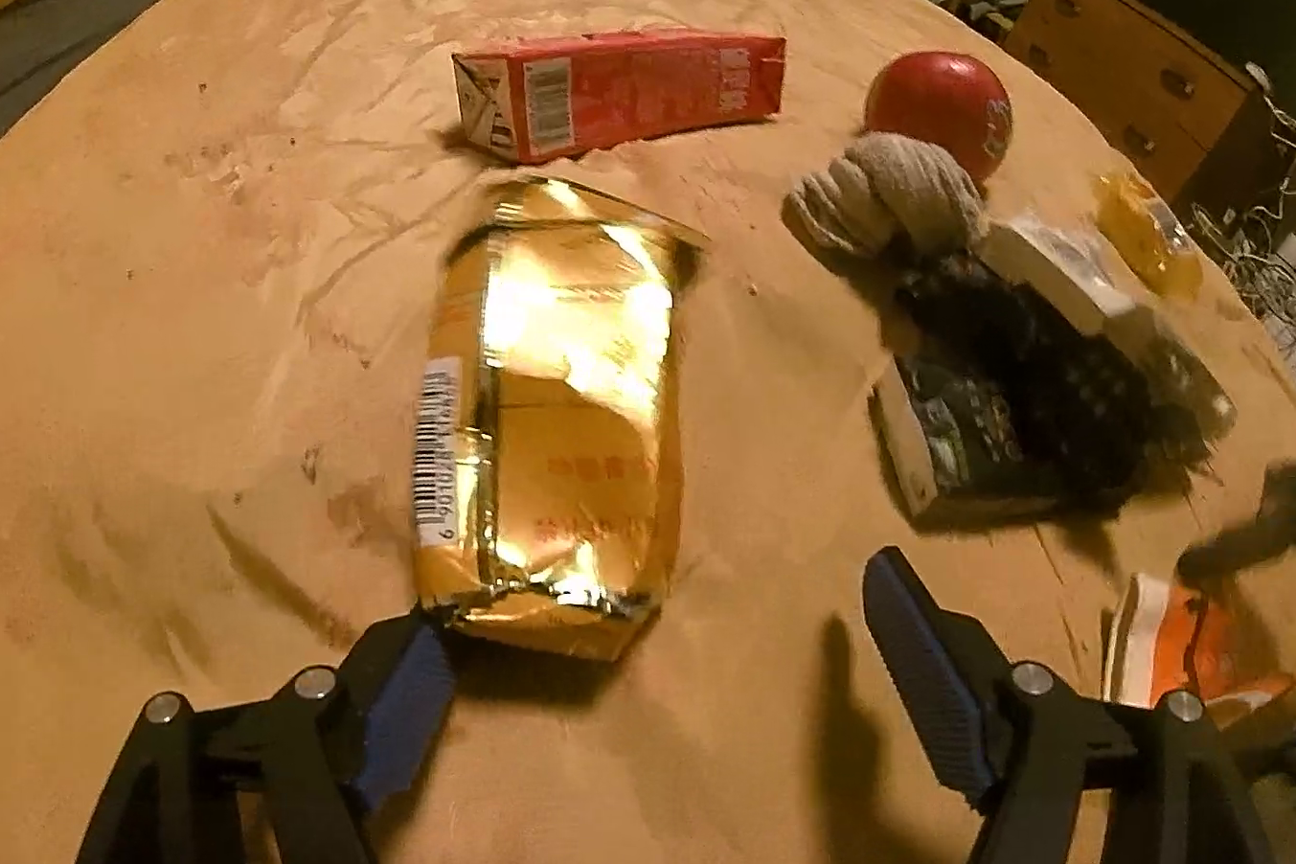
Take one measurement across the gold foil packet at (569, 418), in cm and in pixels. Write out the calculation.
Physical size ≈ 5.1 cm
Edge pixels: (416, 405), (679, 428)
Size in pixels = √((679 − 416)² + (428 − 405)²) = 264 px
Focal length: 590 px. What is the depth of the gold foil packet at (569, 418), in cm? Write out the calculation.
Depth = focal length × physical size ÷ size in pixels = 590 × 5.1 ÷ 264 = 11.4 cm
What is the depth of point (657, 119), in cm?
19.8
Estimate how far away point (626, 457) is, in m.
0.105
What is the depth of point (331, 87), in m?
0.202
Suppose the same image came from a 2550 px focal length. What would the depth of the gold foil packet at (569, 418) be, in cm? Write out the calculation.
Depth = focal length × physical size ÷ size in pixels = 2550 × 5.1 ÷ 264 = 49.3 cm
